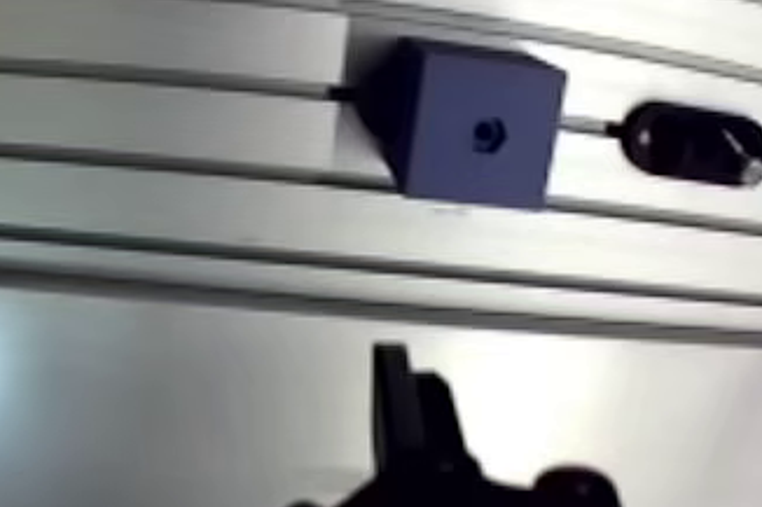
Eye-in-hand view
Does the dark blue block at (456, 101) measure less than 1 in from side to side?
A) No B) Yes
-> A
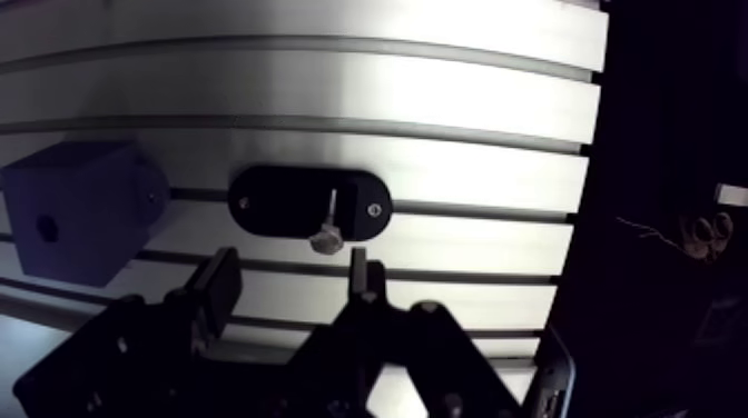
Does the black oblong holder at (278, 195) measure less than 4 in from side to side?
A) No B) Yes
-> B
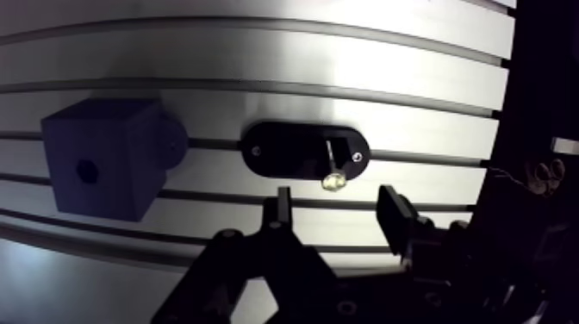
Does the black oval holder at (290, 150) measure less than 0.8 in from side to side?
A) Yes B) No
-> B
